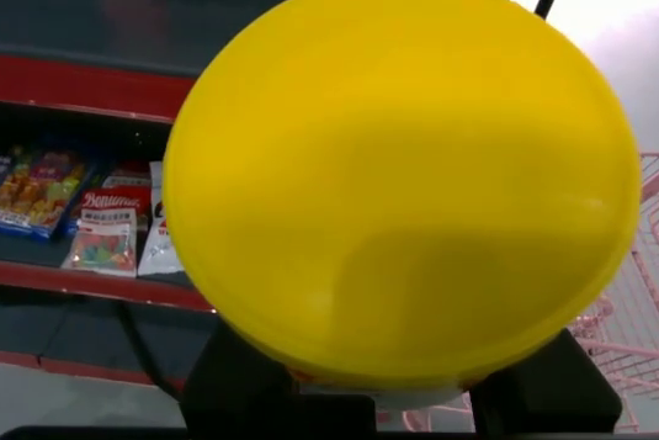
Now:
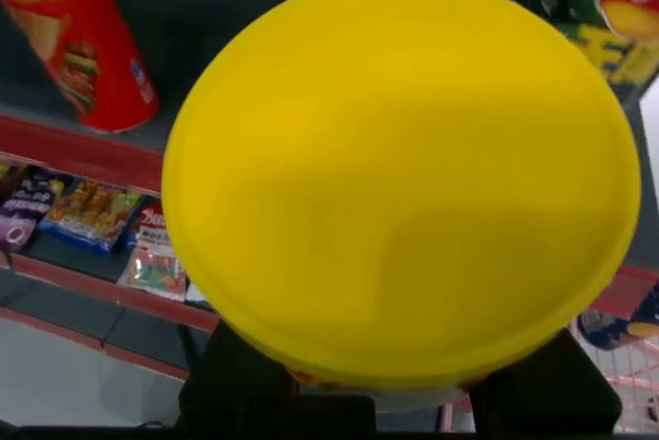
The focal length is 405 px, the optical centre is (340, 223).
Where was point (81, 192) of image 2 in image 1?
[11, 184]
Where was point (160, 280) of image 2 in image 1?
[109, 259]
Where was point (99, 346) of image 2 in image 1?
[33, 363]
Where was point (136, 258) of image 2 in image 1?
[79, 240]
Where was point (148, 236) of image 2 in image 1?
[91, 218]
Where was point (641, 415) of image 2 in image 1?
hidden
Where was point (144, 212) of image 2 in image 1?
[85, 197]
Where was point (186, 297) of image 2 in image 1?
[138, 272]
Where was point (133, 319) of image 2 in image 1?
[73, 329]
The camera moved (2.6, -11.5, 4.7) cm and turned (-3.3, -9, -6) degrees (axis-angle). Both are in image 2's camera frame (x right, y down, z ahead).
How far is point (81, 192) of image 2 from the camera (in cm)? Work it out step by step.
Match in image 1: (11, 184)
Lens distortion: small
Without the rotation = (11, 184) rotated by (3.3, 9, 6) degrees = (109, 138)
Parallax in y = 138 - 192 = -54 px
Pixels from centre = 138 - 223 = -85 px
Depth = (focal length * move down - pixels from centre * move ahead) / parallax = (405 * (-11.5) - (-85) * 4.7) / (-54) = (-4657.5 - (-399.5)) / (-54) = -4258 / (-54) = 78.9 cm
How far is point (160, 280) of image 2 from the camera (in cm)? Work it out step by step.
Match in image 1: (109, 259)
Lens distortion: small
Without the rotation = (109, 259) rotated by (3.3, 9, 6) degrees = (186, 214)
Parallax in y = 214 - 280 = -66 px
Pixels from centre = 214 - 223 = -9 px
Depth = (focal length * move down - pixels from centre * move ahead) / parallax = (405 * (-11.5) - (-9) * 4.7) / (-66) = (-4657.5 - (-42.3)) / (-66) = -4615.2 / (-66) = 69.9 cm
